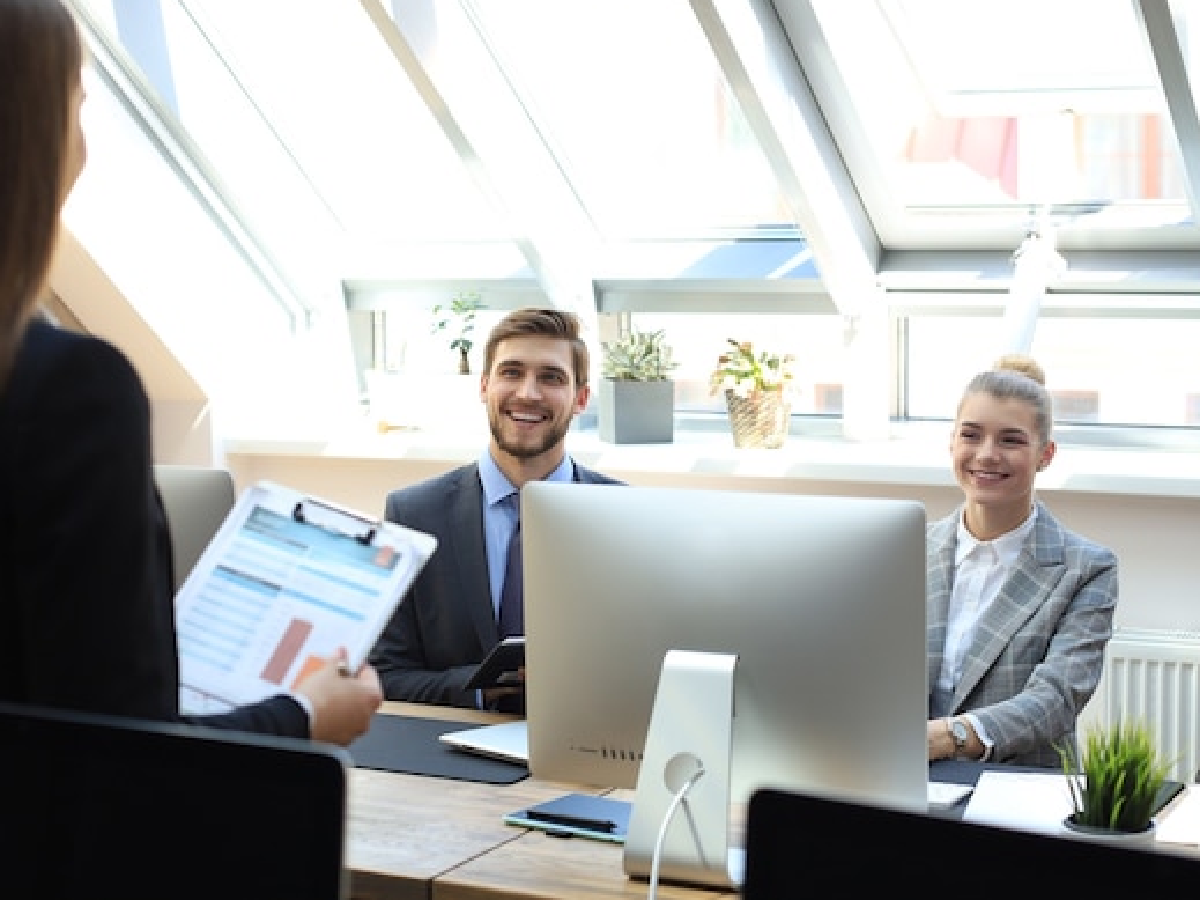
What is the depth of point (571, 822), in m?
2.377
